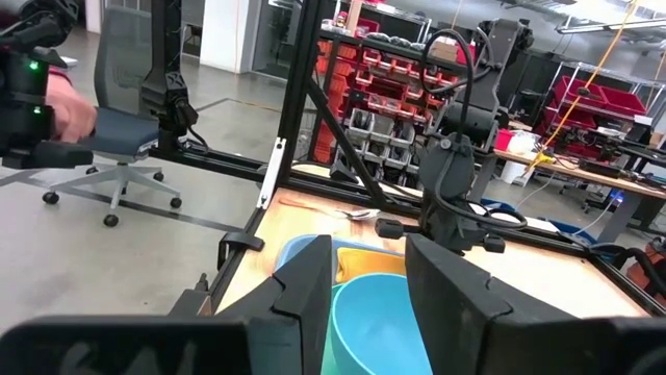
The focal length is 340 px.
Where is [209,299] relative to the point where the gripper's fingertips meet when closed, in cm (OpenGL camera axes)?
(-13.6, -9.2, -22.5)

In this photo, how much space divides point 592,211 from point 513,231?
12.373 ft

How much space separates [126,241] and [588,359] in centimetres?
195.6

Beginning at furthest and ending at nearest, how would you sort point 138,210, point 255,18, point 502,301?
point 255,18
point 138,210
point 502,301

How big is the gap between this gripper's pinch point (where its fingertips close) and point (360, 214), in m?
0.571

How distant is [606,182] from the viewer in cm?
223.6

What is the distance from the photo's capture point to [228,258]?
471mm

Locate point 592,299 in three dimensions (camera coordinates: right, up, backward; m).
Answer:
(0.466, -0.199, -0.600)

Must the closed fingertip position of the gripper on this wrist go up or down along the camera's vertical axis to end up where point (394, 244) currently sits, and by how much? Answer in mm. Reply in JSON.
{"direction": "down", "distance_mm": 83}

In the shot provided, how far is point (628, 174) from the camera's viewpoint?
2.499 metres

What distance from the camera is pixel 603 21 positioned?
4.192 m

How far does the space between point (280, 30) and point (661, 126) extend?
5.017 metres

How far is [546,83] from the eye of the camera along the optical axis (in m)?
3.987

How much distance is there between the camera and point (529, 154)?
2.261 meters

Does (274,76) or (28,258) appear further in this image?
(274,76)

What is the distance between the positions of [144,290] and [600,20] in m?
5.623

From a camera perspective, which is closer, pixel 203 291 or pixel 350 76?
pixel 203 291

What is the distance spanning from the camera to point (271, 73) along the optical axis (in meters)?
5.456

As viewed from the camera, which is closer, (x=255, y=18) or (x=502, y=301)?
(x=502, y=301)

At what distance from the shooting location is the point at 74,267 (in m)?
1.418

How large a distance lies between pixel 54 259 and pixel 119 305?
41.5 centimetres

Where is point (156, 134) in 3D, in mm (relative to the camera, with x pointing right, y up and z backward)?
(-981, 298, -1837)

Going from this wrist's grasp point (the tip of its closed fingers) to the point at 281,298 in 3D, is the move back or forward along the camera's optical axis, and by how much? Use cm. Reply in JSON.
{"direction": "back", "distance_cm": 4.6}

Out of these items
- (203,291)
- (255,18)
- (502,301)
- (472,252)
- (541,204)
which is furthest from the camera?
(255,18)

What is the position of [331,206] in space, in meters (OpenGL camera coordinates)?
(-0.007, -0.036, -0.696)

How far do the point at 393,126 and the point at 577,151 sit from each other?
1936mm

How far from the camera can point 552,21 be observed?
4.333 metres
